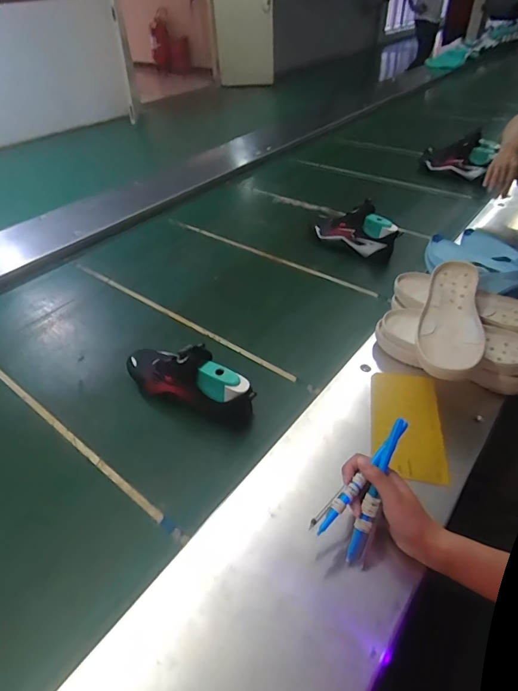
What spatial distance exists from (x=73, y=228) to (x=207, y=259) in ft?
1.485

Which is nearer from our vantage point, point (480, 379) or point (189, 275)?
point (480, 379)

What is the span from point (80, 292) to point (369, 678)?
0.868m

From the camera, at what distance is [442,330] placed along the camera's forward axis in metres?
0.640

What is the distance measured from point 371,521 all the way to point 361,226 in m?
0.701

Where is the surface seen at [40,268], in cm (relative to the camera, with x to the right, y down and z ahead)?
(-55.1, -19.3, 103.4)

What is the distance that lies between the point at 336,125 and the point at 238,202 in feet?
3.893

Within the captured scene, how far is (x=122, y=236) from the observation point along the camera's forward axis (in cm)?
109.5

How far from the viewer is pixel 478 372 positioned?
2.020 feet

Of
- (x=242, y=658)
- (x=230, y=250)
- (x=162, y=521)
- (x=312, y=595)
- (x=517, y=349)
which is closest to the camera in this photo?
(x=242, y=658)

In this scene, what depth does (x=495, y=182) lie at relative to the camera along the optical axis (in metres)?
0.960

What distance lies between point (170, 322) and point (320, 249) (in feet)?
1.429

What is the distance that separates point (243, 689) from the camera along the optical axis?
387 millimetres

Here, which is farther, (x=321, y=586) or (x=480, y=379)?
(x=480, y=379)

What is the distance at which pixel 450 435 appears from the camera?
58.5 cm

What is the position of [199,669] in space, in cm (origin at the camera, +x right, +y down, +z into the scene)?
(-5.8, 31.3, 39.7)

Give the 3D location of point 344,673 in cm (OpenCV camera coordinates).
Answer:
(8.2, 31.5, 39.3)

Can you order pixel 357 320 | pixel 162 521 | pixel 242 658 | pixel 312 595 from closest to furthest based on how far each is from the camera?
pixel 242 658
pixel 312 595
pixel 162 521
pixel 357 320

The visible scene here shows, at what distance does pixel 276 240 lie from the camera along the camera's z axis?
111.6cm

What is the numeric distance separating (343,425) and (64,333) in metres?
0.592

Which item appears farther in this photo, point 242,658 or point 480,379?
point 480,379

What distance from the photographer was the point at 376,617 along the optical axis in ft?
1.412

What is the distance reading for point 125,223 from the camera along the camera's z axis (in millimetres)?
1131
